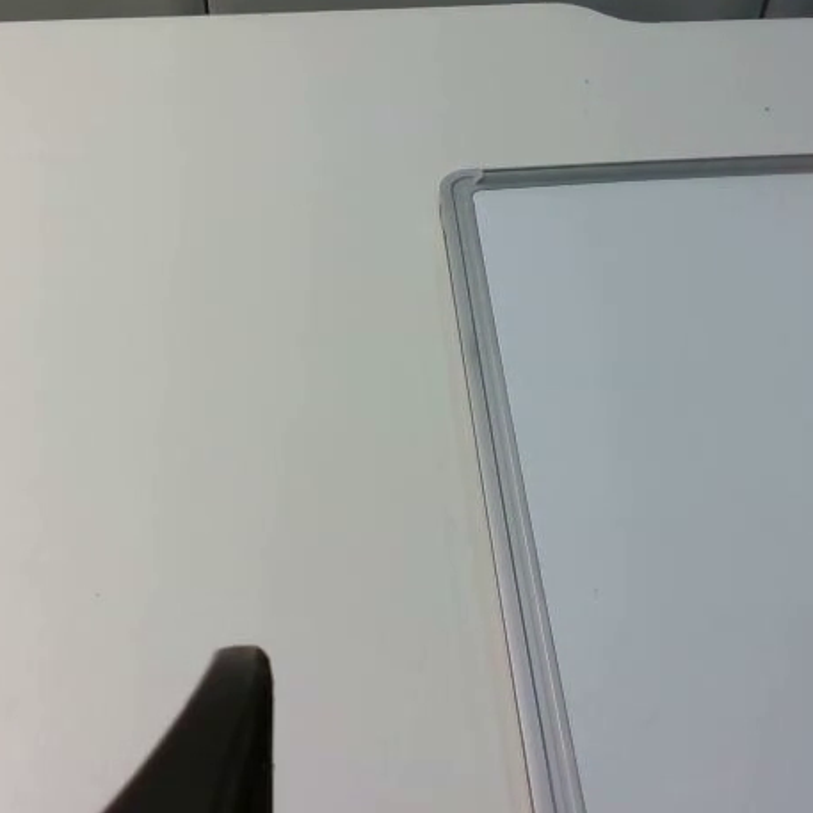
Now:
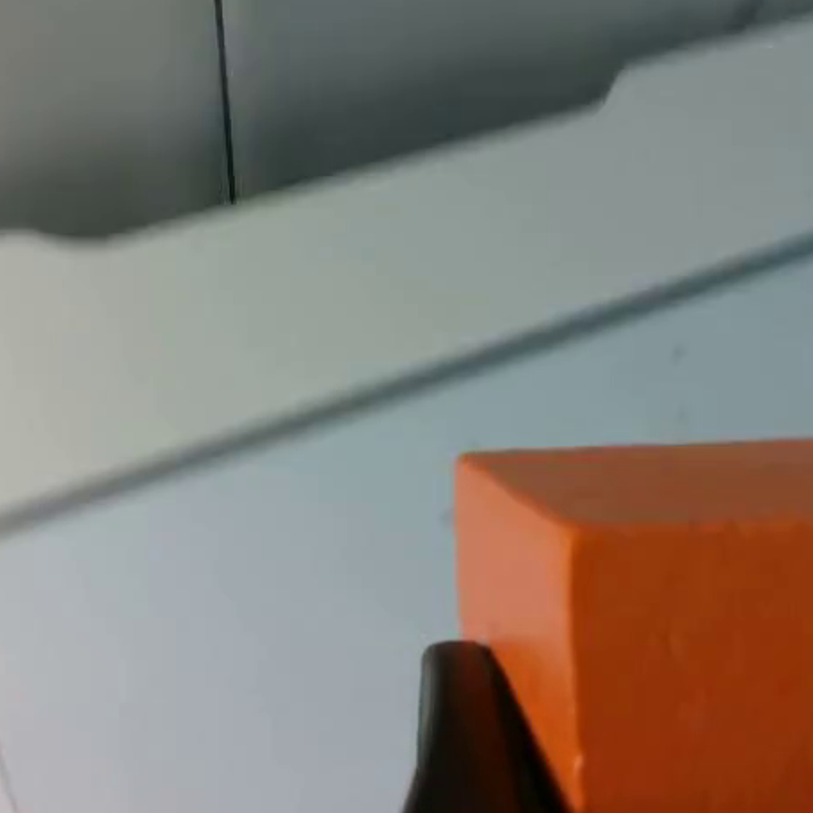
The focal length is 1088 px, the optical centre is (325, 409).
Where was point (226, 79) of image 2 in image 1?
out of view
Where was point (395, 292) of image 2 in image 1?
out of view
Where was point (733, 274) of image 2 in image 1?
out of view
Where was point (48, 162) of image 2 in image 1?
out of view
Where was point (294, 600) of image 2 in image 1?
[775, 243]
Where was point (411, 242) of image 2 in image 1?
out of view
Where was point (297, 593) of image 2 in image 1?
[780, 240]
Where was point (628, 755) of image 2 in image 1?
out of view
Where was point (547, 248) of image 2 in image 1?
out of view
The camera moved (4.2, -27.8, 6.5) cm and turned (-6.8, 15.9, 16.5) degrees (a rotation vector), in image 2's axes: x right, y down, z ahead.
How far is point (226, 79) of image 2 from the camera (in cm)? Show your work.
In image 1: out of view, so can't triangulate
Depth ≈ 63.1 cm
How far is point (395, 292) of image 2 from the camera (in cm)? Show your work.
In image 1: out of view, so can't triangulate
Depth ≈ 64.1 cm
